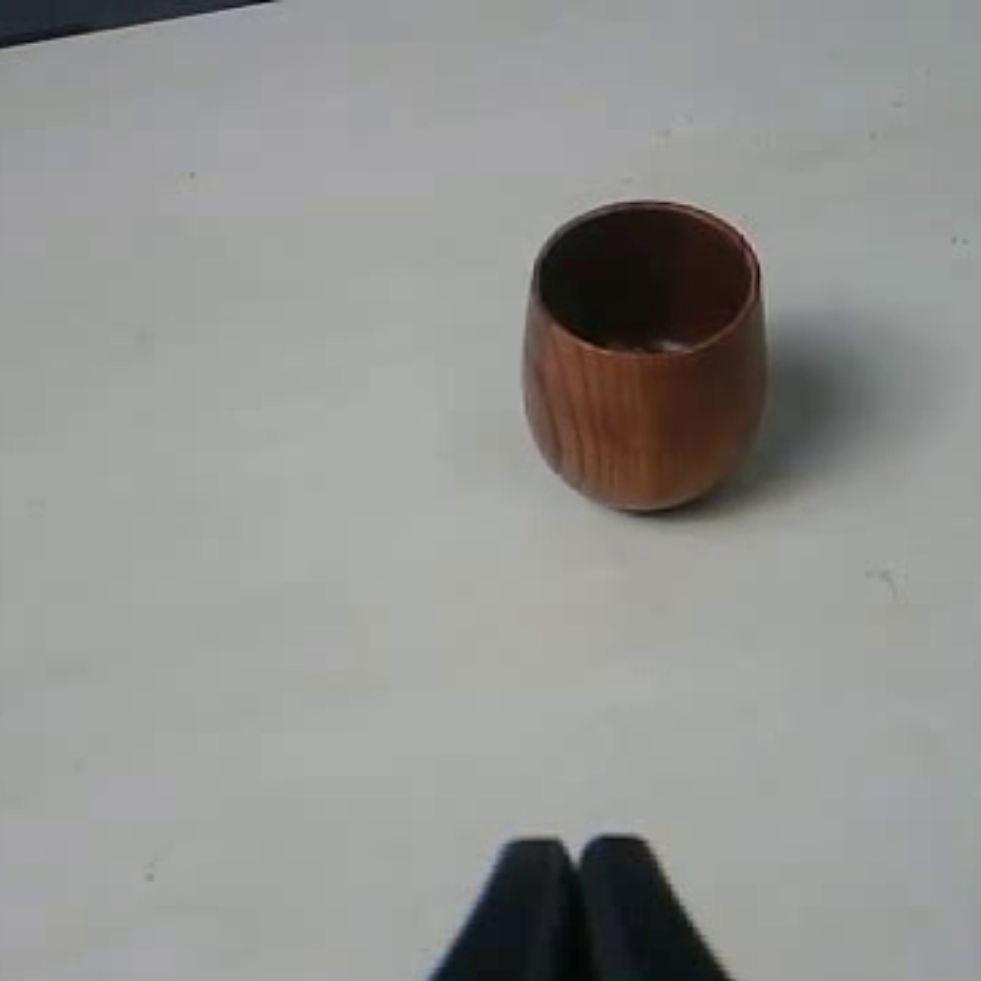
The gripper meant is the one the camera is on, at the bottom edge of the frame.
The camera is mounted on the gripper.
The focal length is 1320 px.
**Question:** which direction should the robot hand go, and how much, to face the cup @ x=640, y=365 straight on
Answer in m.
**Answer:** 0.020 m right, then 0.002 m up

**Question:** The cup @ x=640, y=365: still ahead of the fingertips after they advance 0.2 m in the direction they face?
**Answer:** Yes

